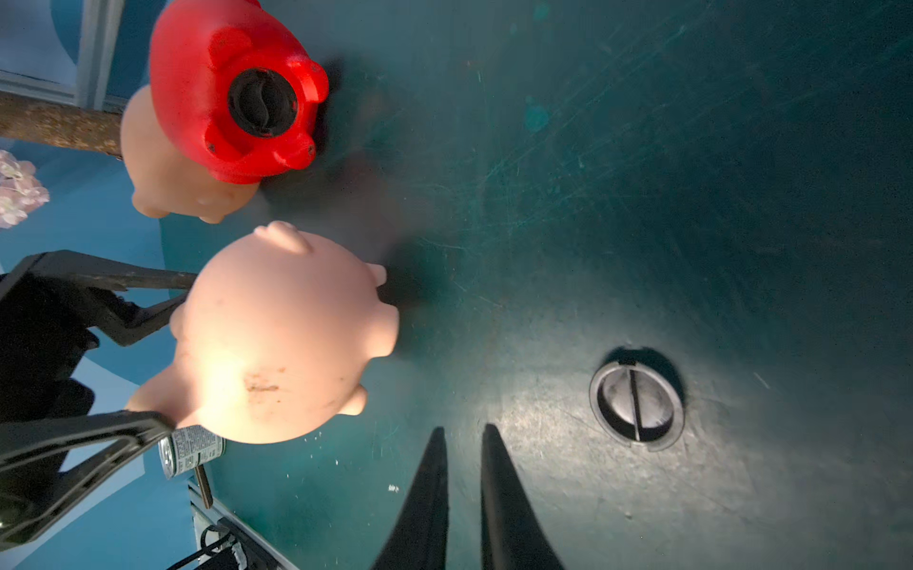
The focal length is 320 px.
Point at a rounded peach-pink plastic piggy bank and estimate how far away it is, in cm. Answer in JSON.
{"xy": [283, 323], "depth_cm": 15.3}
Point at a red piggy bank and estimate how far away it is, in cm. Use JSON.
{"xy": [239, 84], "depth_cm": 21.3}
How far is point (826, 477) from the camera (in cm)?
10.8
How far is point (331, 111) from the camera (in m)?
0.27
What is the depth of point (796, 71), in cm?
10.7
